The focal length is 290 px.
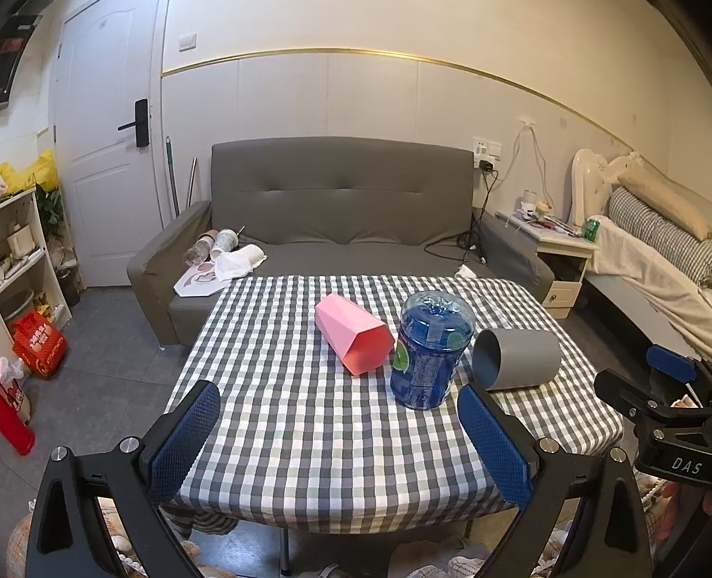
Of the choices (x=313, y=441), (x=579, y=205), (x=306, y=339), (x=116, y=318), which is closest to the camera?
(x=313, y=441)

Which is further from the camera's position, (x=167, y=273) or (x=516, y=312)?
(x=167, y=273)

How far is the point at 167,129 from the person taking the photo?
100.2 centimetres

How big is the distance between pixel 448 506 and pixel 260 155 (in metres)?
1.240

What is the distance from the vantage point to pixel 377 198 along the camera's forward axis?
3.834 ft

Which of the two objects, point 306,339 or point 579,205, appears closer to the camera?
point 306,339

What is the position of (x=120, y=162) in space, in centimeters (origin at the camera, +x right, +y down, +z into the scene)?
(-120.3, -68.1, 102.3)

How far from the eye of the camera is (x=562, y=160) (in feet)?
4.034

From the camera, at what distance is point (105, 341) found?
988 millimetres

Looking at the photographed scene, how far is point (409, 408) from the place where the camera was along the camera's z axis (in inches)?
11.14

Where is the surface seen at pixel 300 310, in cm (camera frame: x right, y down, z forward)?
(-8.2, 3.2, 42.6)

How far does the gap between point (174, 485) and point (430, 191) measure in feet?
4.178

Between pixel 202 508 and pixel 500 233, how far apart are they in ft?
3.977

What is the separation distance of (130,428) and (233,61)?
1.515 meters

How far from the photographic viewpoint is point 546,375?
279 millimetres

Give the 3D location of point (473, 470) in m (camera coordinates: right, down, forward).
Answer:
(0.112, 0.165, 0.214)

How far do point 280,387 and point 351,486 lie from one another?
0.135 meters

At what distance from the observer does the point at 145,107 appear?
2.972ft

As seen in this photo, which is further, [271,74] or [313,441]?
[271,74]

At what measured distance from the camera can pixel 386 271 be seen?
997 millimetres

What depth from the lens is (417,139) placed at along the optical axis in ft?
3.864

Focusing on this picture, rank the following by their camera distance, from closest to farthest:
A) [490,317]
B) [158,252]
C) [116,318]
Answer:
[490,317] → [158,252] → [116,318]

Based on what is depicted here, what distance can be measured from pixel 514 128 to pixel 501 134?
93 millimetres
